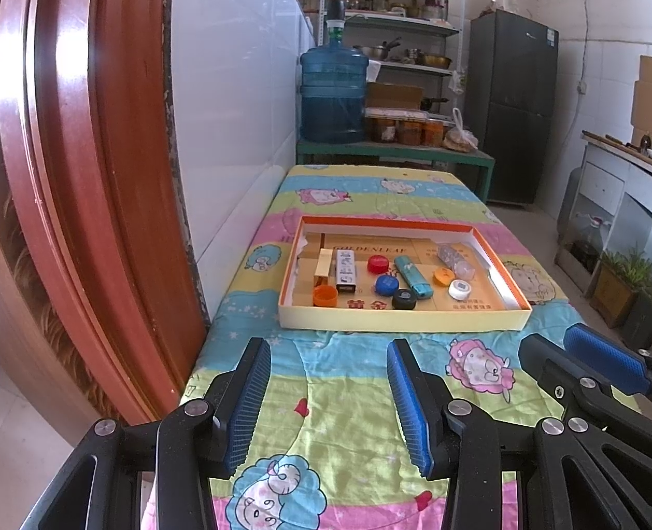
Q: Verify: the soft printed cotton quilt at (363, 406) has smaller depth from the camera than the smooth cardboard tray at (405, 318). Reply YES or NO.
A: YES
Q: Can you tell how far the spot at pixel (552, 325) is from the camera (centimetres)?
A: about 34.9 cm
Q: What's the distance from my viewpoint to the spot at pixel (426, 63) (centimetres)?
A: about 185.8 cm
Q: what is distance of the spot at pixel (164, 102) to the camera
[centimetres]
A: about 21.6 cm
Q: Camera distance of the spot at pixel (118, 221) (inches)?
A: about 7.7 in
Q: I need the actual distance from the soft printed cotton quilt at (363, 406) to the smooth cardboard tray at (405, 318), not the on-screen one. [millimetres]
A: about 108 mm
